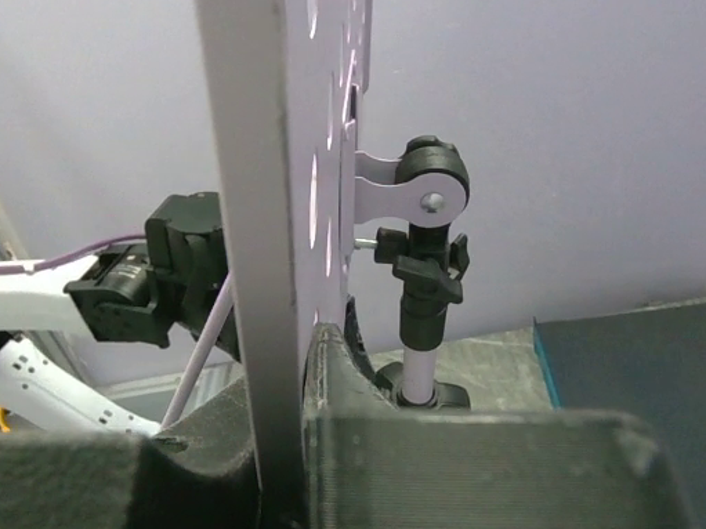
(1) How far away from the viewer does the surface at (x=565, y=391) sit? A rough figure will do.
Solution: ~0.75 meters
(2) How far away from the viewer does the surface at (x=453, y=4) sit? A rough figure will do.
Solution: ~0.69 meters
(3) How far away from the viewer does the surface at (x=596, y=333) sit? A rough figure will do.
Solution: ~0.82 meters
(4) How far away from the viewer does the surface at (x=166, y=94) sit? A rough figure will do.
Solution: ~0.76 meters
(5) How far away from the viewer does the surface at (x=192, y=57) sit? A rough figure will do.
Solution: ~0.74 meters
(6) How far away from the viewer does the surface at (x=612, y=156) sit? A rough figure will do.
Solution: ~0.80 meters
